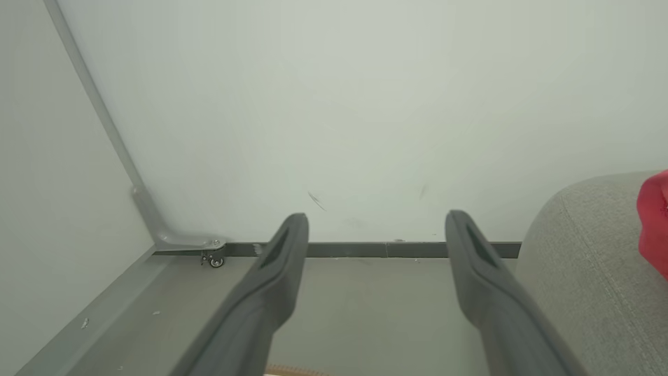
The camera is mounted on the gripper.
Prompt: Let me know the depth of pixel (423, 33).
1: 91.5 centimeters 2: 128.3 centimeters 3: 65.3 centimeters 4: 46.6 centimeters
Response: 3

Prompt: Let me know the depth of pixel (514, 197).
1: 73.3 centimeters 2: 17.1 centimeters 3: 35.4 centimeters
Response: 1

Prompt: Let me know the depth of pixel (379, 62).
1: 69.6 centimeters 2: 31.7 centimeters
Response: 1

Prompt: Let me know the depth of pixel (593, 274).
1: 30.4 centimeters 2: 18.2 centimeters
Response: 1

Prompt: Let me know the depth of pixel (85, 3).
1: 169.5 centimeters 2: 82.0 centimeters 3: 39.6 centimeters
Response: 2

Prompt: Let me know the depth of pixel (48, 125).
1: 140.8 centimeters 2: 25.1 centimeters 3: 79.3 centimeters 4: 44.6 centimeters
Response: 3

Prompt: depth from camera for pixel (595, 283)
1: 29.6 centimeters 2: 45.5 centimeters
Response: 1

